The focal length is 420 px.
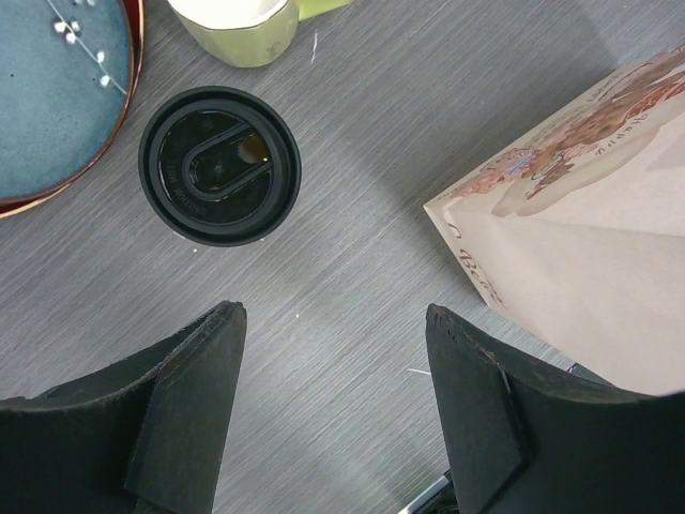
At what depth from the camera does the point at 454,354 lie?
0.371 feet

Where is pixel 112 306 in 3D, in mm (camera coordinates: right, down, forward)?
(-193, 40, 349)

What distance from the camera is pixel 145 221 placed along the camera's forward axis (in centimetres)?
34.1

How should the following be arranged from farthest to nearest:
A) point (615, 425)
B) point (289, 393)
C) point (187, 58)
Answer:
point (289, 393) > point (187, 58) > point (615, 425)

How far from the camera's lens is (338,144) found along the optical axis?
34.7 centimetres

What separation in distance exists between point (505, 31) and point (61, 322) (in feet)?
1.451

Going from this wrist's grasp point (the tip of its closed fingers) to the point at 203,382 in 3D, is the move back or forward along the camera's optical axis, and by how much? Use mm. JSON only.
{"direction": "back", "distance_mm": 44}

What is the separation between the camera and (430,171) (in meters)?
0.359

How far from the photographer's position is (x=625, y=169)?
16.0 cm

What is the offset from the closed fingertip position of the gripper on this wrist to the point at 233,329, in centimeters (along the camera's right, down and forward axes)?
(-3.2, 0.4, -1.4)

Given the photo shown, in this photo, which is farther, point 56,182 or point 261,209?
point 56,182

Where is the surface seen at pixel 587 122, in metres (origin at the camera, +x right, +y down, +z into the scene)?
(0.143, -0.080, 0.245)

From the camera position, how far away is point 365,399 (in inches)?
15.24

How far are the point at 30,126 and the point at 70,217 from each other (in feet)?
0.233

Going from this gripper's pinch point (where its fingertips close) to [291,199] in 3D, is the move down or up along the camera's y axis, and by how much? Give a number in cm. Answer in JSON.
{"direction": "up", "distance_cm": 5.2}

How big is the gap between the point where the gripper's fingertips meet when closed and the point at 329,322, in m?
0.226

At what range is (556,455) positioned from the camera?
62mm

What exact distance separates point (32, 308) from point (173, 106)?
0.783ft

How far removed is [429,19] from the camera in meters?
0.338

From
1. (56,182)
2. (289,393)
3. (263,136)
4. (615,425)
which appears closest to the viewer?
(615,425)

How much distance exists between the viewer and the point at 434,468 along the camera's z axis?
0.407m

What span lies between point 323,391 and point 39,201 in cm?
27.3

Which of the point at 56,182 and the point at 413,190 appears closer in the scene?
the point at 56,182

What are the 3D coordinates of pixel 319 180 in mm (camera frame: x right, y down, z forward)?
(-20, -66, 350)

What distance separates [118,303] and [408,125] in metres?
0.284

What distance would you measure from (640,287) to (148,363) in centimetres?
16.4

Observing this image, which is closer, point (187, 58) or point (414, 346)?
point (187, 58)
